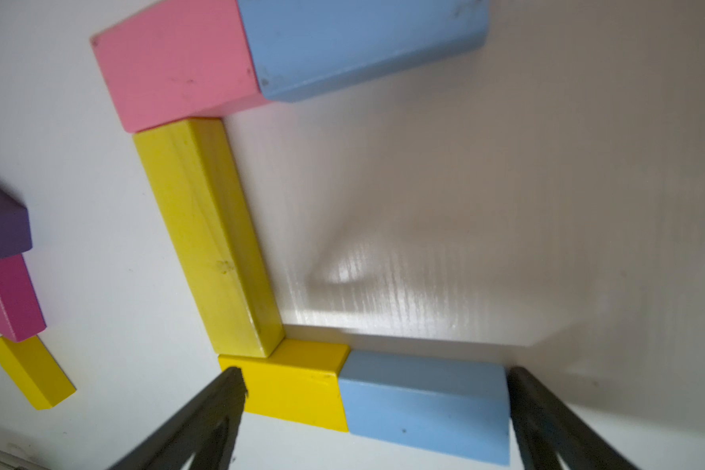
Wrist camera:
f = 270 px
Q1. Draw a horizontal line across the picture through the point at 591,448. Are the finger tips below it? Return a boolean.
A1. False.

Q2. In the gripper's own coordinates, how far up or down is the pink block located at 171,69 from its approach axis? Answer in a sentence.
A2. Shift 9.4 cm up to line up.

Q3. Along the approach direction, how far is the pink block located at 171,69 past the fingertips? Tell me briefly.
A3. About 3.1 cm.

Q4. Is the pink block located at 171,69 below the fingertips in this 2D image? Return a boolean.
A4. False.

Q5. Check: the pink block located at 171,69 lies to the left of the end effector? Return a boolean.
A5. true

